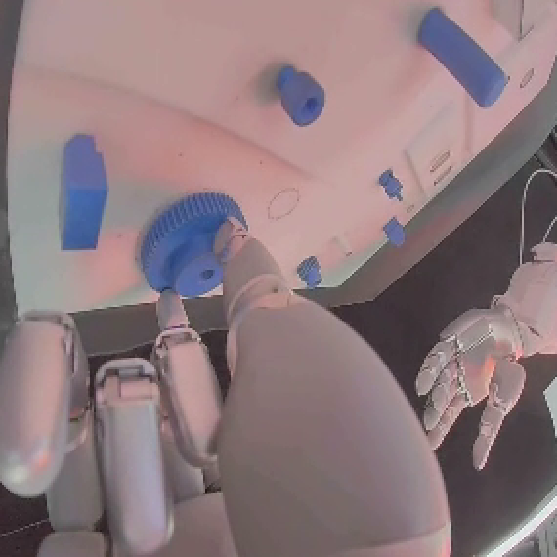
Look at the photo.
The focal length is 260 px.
Question: Which is at a greater distance from the camera, the point at (366, 241) or the point at (251, 96)?
Answer: the point at (366, 241)

Question: Please report the distance between the lens and the point at (350, 241).
Answer: about 28.3 centimeters

Question: Depth check: is the point at (34, 299) in front of the point at (456, 258) from the camera's point of view?
Answer: yes

